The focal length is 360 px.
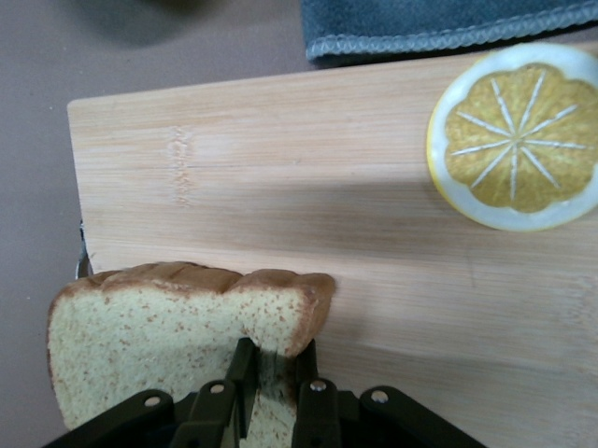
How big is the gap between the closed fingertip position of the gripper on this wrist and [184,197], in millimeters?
85

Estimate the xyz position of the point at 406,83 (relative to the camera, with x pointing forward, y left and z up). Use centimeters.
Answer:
(12.7, -3.7, 5.0)

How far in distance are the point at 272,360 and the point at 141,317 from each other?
2.51 inches

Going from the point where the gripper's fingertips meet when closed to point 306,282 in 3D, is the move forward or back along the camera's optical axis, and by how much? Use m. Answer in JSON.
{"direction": "back", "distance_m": 0.023}

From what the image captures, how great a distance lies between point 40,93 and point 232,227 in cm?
14.6

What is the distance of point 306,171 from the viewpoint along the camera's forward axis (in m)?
0.14

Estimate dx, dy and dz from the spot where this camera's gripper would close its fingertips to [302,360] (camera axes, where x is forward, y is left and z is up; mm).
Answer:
(-27, -11, 8)

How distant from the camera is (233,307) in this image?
5.72 inches

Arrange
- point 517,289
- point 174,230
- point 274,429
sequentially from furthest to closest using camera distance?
1. point 174,230
2. point 274,429
3. point 517,289

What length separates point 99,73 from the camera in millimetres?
187

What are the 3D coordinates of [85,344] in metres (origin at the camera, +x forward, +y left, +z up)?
(0.172, 0.103, -0.057)

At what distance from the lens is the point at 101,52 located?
0.605 feet

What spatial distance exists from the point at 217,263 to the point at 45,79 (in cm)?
14.8

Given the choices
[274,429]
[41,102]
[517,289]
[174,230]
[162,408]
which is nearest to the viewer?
[162,408]

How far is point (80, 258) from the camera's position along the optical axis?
210 mm

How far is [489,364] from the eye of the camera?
13.4cm

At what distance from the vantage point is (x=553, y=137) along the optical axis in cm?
11.2

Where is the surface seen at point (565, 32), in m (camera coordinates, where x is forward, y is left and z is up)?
(0.119, -0.088, 0.064)

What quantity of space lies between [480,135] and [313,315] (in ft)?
0.28

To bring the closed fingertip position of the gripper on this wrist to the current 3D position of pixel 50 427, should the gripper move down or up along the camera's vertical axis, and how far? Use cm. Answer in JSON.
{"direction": "down", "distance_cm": 8.4}

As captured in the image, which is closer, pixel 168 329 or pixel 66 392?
pixel 168 329

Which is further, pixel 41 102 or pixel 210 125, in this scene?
pixel 41 102

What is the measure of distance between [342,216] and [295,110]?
46 mm

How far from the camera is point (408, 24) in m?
0.13

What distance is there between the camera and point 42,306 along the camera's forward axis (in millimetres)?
235

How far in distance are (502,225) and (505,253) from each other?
0.42 inches
